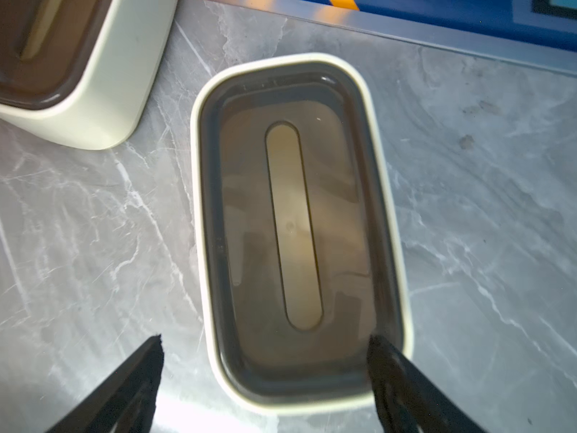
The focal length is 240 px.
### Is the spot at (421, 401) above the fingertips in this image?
no

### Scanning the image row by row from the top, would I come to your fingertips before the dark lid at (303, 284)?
no

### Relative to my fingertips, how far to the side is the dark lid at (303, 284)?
right 0.8 inches

